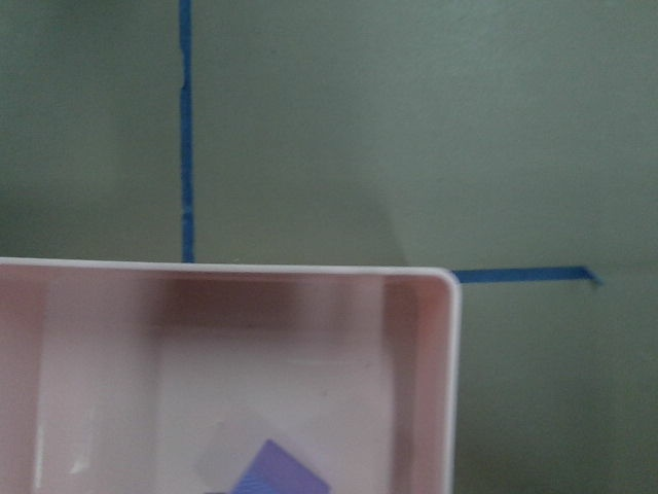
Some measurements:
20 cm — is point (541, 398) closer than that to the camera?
No.
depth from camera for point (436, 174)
37.5 cm.
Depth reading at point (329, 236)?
37.9 cm.
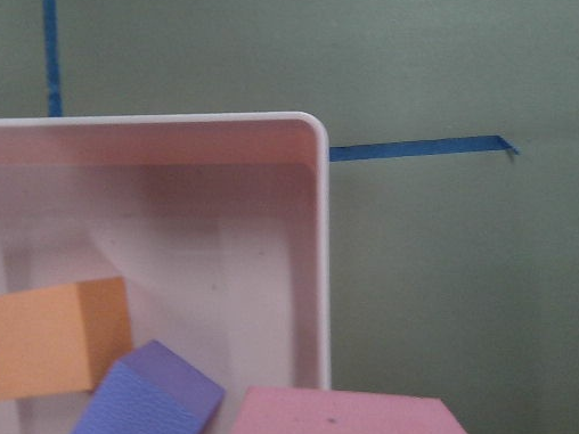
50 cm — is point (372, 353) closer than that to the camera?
Yes.
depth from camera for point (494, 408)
34.2 cm.
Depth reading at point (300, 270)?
35.6 cm.
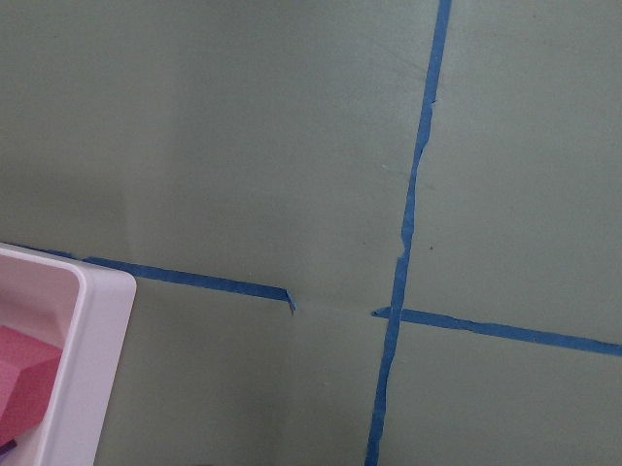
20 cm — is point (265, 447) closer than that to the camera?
No.
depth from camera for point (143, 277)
37.4 cm.
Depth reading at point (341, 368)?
36.5 cm.
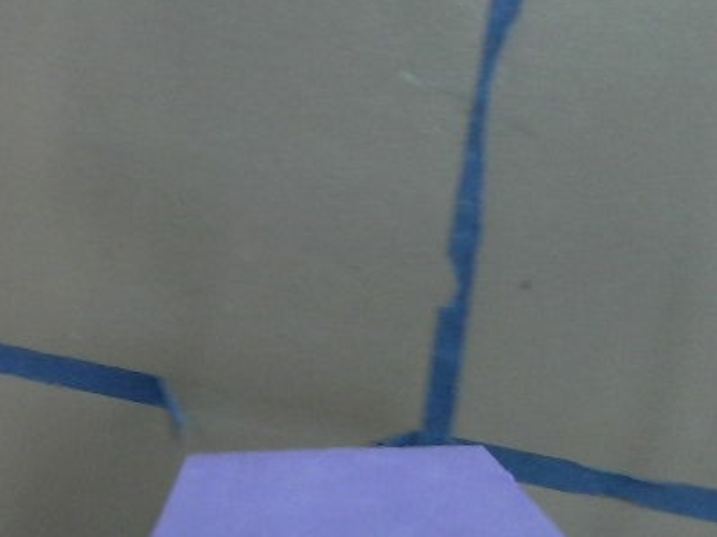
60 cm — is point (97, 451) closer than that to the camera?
Yes.
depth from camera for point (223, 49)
27.4 cm.
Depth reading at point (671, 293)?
27.6 cm.
